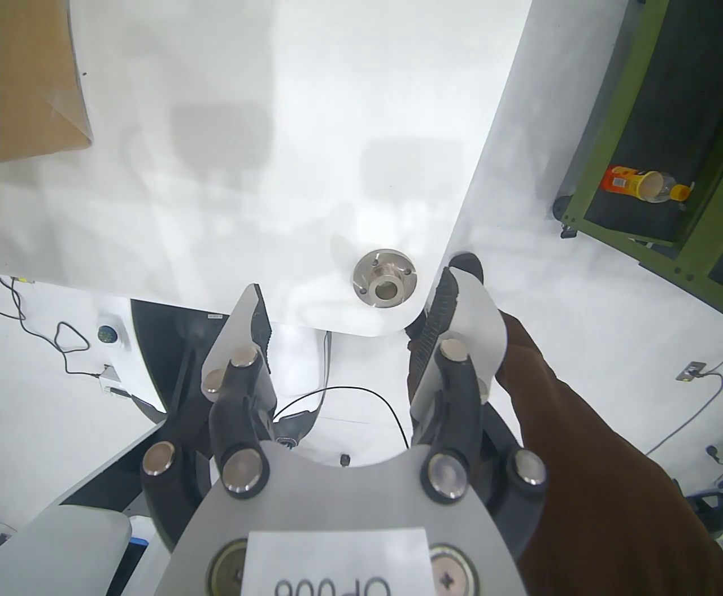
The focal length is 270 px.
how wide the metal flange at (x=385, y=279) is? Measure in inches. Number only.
2.3
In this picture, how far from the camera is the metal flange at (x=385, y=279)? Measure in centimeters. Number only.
22.3
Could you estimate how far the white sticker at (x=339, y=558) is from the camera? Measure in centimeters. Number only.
4.3
